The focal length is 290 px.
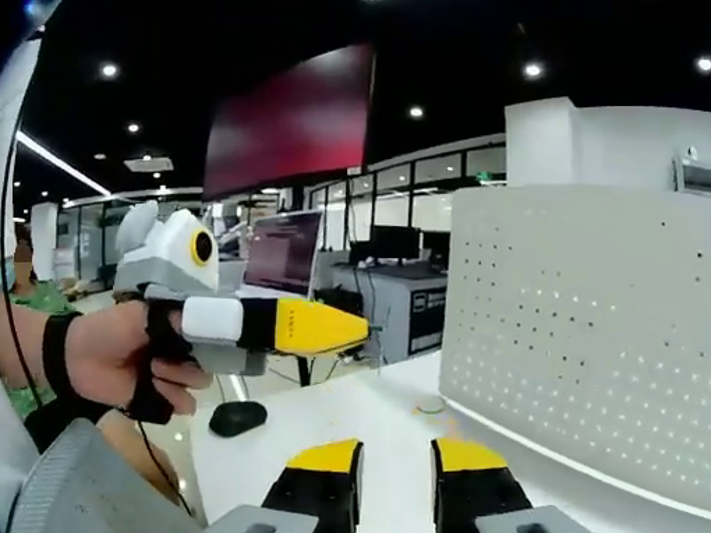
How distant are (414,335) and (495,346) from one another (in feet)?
6.642

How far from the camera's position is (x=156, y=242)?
162 mm

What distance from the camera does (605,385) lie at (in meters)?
0.231

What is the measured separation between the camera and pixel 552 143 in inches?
80.83

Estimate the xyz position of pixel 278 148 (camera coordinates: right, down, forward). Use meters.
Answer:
(-0.197, -0.294, 0.676)

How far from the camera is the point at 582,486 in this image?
20.6 cm

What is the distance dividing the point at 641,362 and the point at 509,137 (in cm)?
291.6

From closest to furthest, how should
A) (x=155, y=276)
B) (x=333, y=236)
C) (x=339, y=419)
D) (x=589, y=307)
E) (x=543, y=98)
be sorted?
(x=155, y=276)
(x=589, y=307)
(x=339, y=419)
(x=543, y=98)
(x=333, y=236)

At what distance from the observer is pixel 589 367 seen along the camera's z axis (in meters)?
0.255

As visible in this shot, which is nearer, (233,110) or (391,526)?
(391,526)

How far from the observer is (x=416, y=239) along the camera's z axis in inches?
122.55

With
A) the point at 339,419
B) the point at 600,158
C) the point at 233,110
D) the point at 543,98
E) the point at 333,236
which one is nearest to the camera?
the point at 339,419

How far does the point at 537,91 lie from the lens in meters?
2.301

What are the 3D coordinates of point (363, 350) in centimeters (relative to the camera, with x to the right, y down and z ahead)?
(6.3, 77.8, 265.0)

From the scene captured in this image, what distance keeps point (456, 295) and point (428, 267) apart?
2.601 meters

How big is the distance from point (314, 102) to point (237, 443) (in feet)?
2.285

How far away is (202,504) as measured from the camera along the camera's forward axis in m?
0.224

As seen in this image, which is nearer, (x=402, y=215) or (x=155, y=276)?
(x=155, y=276)

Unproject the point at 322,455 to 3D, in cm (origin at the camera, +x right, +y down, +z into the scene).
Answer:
(-1.3, 6.2, 8.3)

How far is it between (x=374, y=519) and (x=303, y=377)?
0.686 m

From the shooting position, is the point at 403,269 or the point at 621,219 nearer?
the point at 621,219

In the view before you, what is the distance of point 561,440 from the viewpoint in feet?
0.894

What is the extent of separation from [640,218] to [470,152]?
13.379 feet
